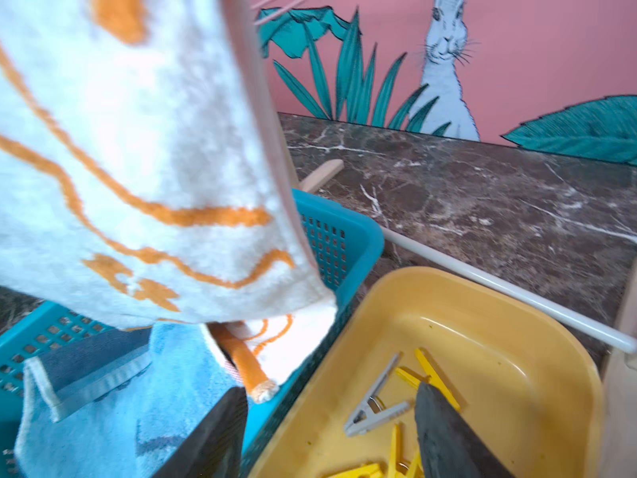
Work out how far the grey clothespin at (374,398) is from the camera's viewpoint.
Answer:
237mm
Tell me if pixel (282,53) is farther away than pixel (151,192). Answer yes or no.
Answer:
Yes
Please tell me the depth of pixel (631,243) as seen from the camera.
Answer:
284mm
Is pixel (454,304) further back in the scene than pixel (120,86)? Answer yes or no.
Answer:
Yes
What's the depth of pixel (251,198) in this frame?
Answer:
86mm
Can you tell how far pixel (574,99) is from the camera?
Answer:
381mm
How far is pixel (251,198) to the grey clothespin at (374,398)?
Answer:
223mm
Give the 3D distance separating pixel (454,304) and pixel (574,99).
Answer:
373mm
